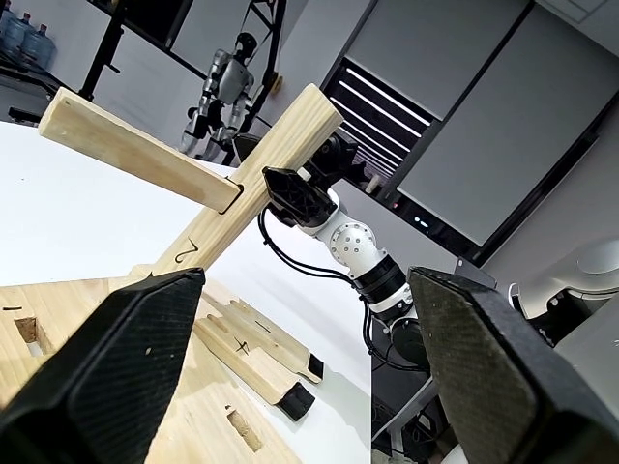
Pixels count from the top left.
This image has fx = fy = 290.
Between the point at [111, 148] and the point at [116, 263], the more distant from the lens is the point at [116, 263].
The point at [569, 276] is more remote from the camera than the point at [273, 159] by 3.1 inches.
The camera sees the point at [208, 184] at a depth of 8.9 inches.
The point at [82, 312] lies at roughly 9.7 inches from the camera.
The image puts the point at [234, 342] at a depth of 12.0 inches.
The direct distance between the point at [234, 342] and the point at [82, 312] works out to 5.3 inches.
